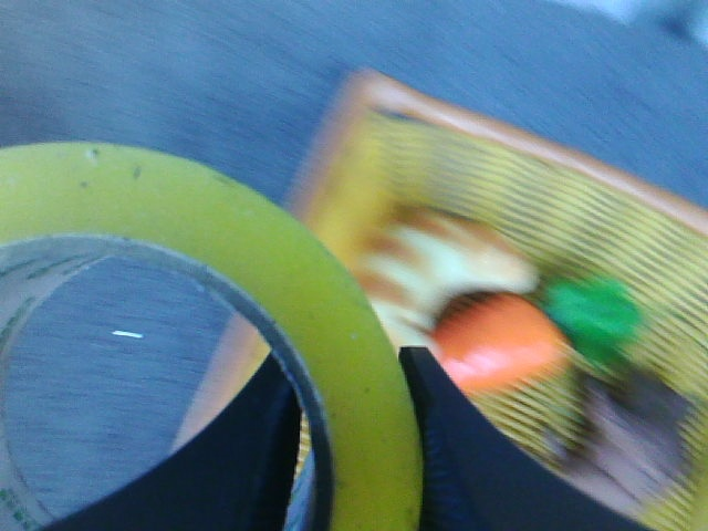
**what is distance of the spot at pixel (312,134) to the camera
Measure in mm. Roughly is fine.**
346 mm

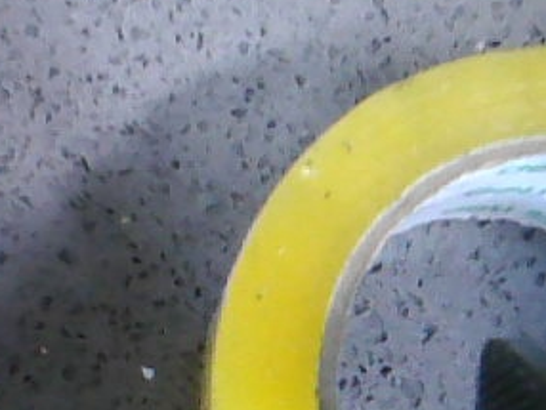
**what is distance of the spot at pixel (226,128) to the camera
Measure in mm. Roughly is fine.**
189 mm

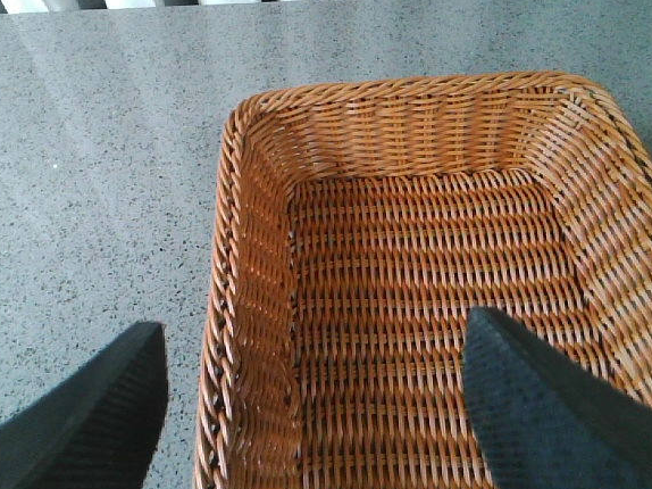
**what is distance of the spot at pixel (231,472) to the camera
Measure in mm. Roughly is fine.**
238 mm

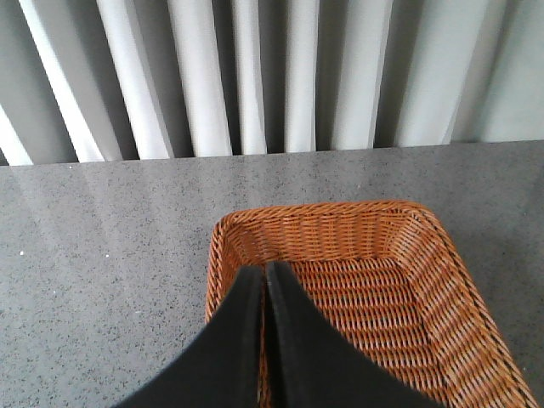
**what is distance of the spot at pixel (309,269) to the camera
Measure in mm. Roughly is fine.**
476 mm

